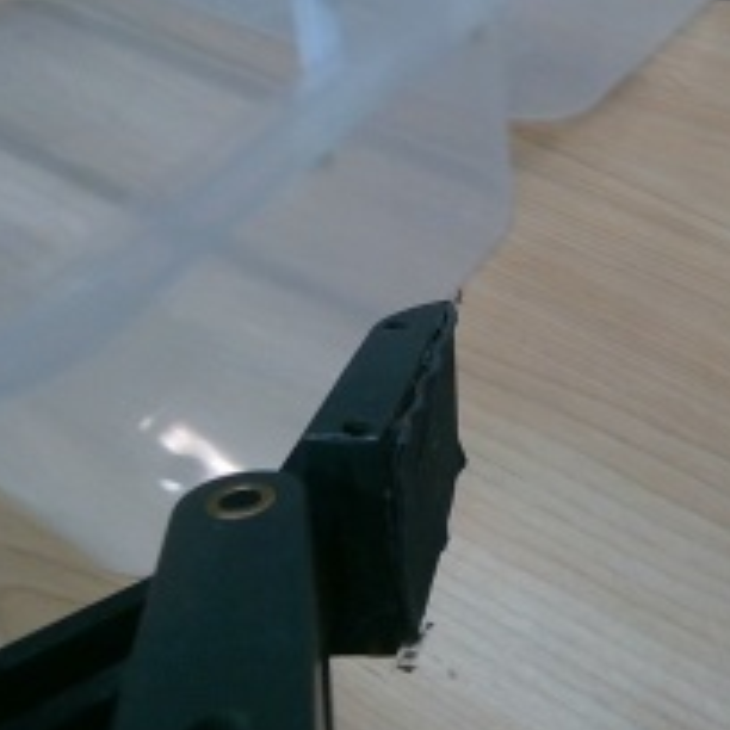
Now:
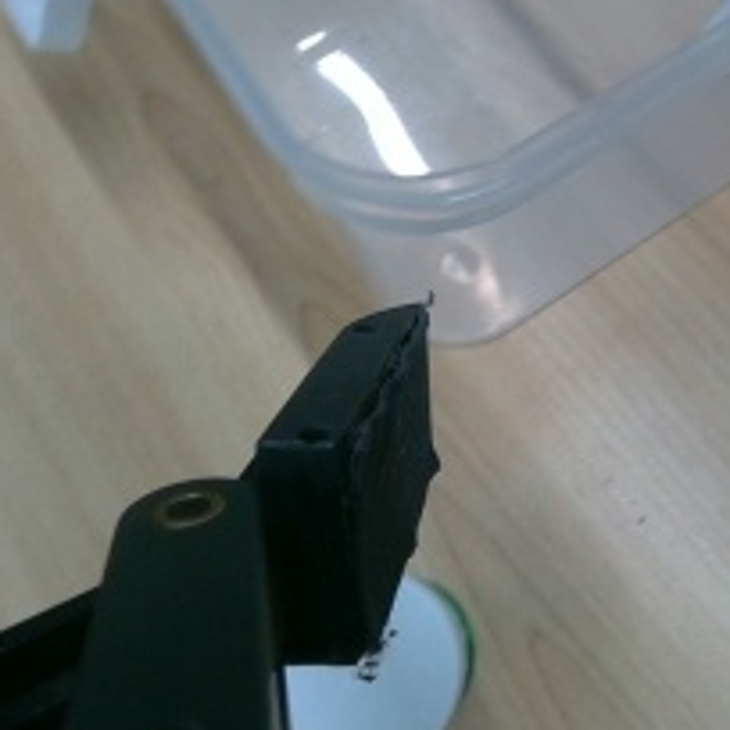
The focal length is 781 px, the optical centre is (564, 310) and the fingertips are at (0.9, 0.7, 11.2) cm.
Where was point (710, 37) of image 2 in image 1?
[268, 125]
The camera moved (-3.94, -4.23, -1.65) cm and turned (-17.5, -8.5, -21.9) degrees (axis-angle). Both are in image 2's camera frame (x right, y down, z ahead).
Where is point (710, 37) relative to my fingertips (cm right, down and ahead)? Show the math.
Match in image 1: (268, 125)
Lens distortion: small
Corrected for the turn = (268, 125) rotated by (17.5, 8.5, 21.9) degrees = (506, -229)
Parallax in y = -229 - 37 = -266 px
Pixels from centre = -229 - 310 = -539 px
Depth = (focal length * move down - pixels from centre * move ahead) / parallax = (781 * (-4.23) - (-539) * (-1.65)) / (-266) = (-3303.63 - 889.35) / (-266) = -4192.98 / (-266) = 15.8 cm
Right of the camera = (x - centre x) * depth / focal length = (710 - 564) * 15.8 / 781 = 3.0 cm
Down from the camera = (y - centre y) * depth / focal length = (37 - 310) * 15.8 / 781 = -5.5 cm
Offset = (right, down, depth) - fingertips = (3.0, -5.5, 15.8) - (0.9, 0.7, 11.2) = (2.1, -6.2, 4.6) cm
If I closed now, would that point be between the fingertips? no
